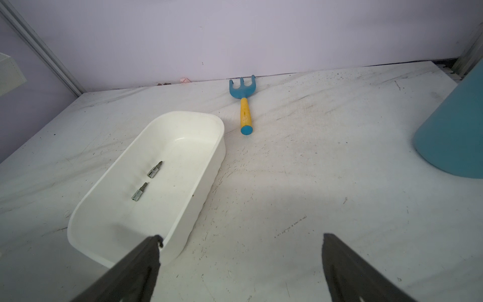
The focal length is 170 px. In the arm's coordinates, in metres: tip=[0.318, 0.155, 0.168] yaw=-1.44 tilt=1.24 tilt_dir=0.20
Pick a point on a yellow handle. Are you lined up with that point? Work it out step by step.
Yellow handle: at (245, 117)
Going straight down, the gripper lands at: (261, 287)
Gap right in the picture ≈ -0.009 m
Gap up in the picture ≈ 0.266 m
Picture right, in the arm's axes = (cos(yaw), sin(yaw)) = (cos(-1.44), sin(-1.44)) = (0.130, -0.991)
Picture up, in the arm's axes = (-sin(yaw), cos(yaw)) = (0.991, 0.130)
Move = gap right × picture right + gap up × picture up = -0.009 × (0.130, -0.991) + 0.266 × (0.991, 0.130) = (0.262, 0.043) m
Goal = tip + move = (0.318, 0.155) + (0.262, 0.043) = (0.580, 0.198) m
Distance to move = √(0.262² + 0.043²) = 0.266 m
Lined up (within 0.02 m)? 0.266 ≥ 0.02, so no
